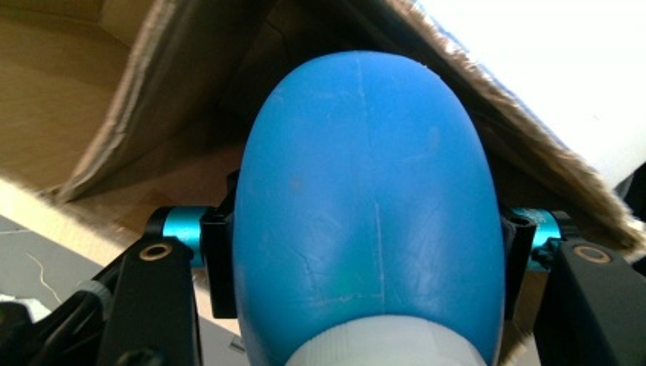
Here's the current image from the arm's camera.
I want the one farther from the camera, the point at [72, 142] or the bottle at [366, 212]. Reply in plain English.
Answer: The farther one is the point at [72, 142].
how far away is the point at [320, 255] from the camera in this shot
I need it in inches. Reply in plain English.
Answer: It's 2.6 in away.
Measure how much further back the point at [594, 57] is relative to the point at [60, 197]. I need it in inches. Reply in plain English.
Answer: Around 5.7 in, I think.
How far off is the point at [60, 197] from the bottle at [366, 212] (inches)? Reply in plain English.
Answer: Around 3.2 in, point to point.
